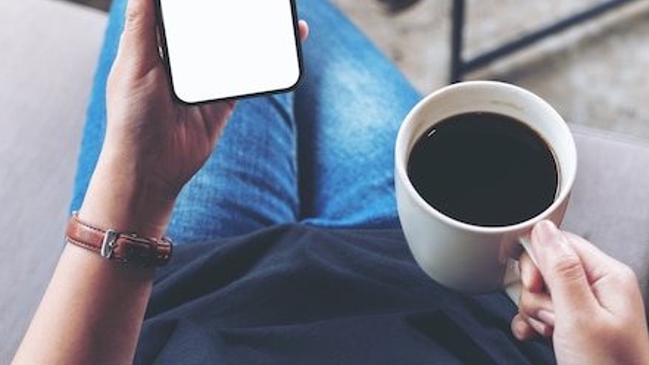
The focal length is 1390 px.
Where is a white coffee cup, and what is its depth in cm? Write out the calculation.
Position in the image: (470, 240)
Edge pixels: (449, 287), (505, 84)
Size in the image = sqrt((505 - 449)**2 + (287 - 84)**2) = 211 px
Real size ~ 12.0 cm
Depth = focal length * real size / size in the image = 1390 * 12.0 / 211 = 79.1 cm
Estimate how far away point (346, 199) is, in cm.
96.4
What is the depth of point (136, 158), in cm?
84.2
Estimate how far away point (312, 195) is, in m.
1.00
